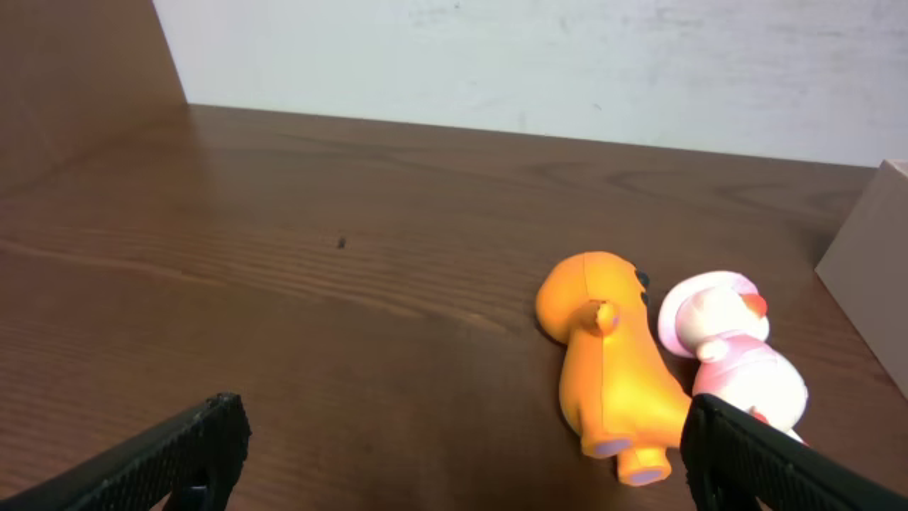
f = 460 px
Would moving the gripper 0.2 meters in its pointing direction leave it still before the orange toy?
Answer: no
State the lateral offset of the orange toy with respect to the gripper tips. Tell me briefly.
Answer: About 0.082 meters to the right.
